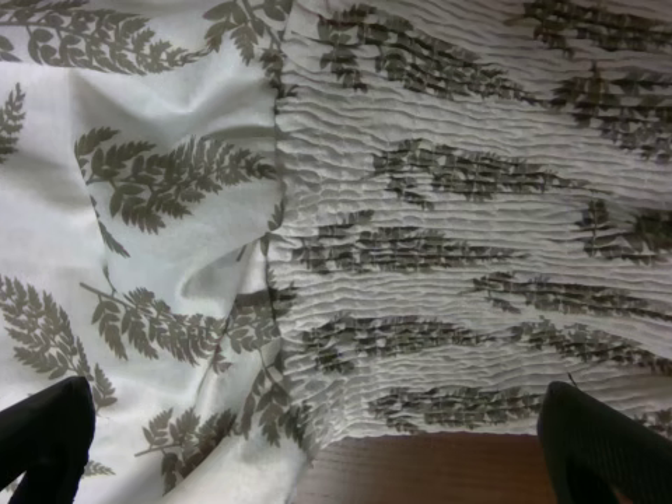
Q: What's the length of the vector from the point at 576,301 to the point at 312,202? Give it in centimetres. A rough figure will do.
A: My estimate is 12 centimetres.
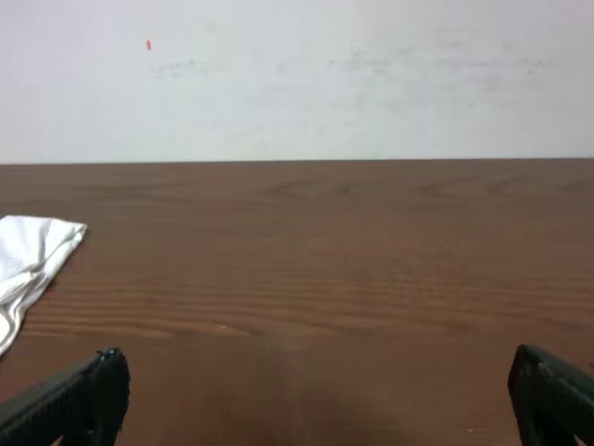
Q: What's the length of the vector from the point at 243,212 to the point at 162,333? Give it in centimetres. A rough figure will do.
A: My estimate is 20 centimetres.
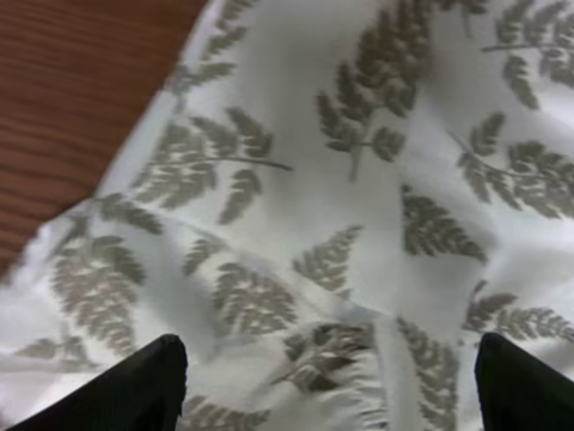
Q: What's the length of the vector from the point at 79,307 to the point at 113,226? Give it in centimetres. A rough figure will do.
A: My estimate is 5 centimetres.
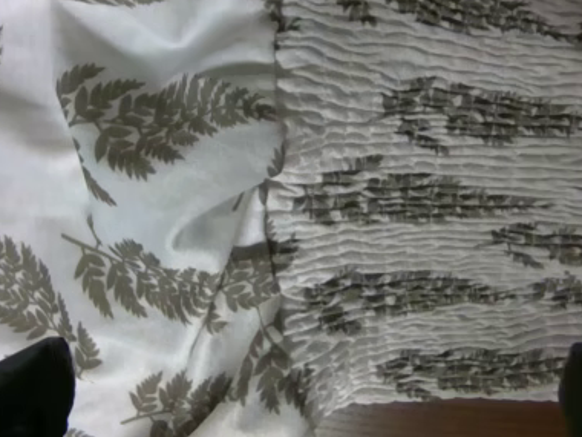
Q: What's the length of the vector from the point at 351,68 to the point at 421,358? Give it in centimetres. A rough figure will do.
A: My estimate is 12 centimetres.
